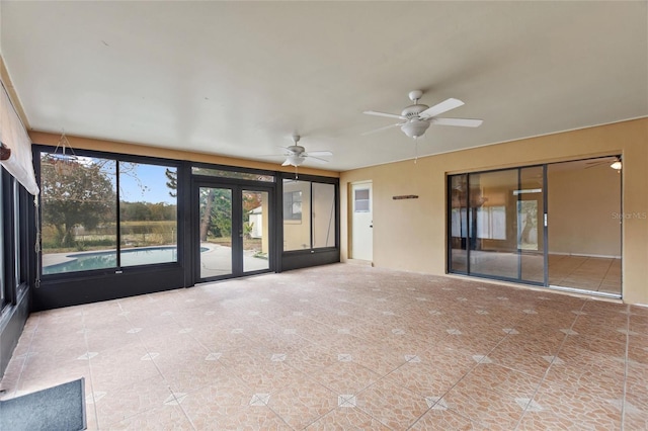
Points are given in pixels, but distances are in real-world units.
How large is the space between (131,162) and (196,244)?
1.93 metres

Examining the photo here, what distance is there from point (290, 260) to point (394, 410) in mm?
5580

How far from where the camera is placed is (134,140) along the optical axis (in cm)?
499

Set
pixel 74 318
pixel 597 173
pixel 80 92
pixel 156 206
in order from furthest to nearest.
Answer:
pixel 597 173
pixel 156 206
pixel 74 318
pixel 80 92

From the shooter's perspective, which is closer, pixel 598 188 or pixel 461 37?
pixel 461 37

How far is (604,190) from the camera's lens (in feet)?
28.4

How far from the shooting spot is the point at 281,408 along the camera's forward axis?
2080 millimetres

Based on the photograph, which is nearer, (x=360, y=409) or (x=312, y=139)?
(x=360, y=409)

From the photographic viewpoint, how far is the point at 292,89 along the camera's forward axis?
3.16 m

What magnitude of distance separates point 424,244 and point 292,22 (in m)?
5.75

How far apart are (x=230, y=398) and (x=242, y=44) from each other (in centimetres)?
278

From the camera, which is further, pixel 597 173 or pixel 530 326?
pixel 597 173

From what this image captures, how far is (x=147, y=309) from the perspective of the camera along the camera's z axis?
4359mm

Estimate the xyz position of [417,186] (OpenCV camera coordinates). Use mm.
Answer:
(2234, -688, 6875)

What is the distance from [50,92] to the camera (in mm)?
3143

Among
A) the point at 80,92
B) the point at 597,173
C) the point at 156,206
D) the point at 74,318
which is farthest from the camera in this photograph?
the point at 597,173

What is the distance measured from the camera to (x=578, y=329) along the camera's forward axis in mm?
3408

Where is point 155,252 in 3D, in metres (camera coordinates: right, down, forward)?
(-3.21, 0.70, 5.49)

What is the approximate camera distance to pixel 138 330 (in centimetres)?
352

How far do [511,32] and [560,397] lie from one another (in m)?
2.79

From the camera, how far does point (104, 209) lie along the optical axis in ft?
16.3

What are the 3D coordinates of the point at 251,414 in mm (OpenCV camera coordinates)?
(-507, 1393, 2018)

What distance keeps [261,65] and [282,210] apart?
4860 mm
